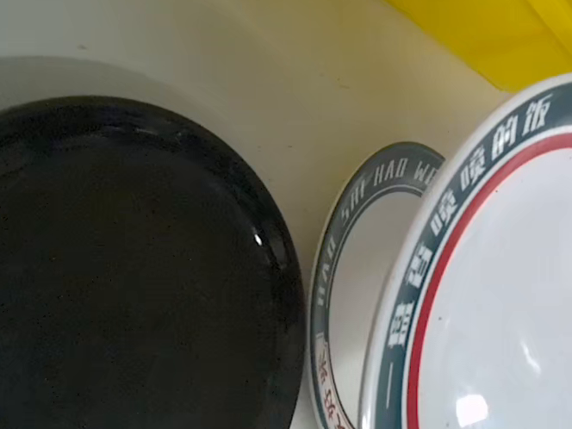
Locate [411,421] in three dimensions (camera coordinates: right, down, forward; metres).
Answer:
(0.036, 0.055, 0.165)

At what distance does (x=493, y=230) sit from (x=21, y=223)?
0.449ft

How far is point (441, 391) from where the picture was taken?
6.85 inches

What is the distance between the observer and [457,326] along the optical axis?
174 mm

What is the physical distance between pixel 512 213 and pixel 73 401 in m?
0.146

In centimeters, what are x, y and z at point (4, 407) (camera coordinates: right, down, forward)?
(-7.3, 5.0, 19.6)

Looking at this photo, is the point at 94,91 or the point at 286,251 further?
the point at 286,251

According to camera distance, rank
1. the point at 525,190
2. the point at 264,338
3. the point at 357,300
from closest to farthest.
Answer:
the point at 525,190
the point at 264,338
the point at 357,300

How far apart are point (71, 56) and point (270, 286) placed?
0.103 m

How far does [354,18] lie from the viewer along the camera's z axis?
32.1cm

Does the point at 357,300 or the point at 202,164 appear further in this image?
the point at 357,300

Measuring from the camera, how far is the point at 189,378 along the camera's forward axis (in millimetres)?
235

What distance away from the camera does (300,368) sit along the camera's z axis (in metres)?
0.252

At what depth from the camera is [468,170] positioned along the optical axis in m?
0.154

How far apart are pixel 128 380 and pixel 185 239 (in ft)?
0.153

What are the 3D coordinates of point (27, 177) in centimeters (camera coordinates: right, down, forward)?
(-6.8, -1.1, 19.3)

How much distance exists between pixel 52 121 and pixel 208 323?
0.287 ft

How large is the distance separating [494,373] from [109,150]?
0.463 ft

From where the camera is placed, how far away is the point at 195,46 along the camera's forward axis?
0.251 m

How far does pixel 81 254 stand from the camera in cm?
21.0

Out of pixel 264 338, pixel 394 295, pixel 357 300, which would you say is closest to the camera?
pixel 394 295

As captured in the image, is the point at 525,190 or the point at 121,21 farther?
the point at 121,21

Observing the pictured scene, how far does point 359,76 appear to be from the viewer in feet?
1.059
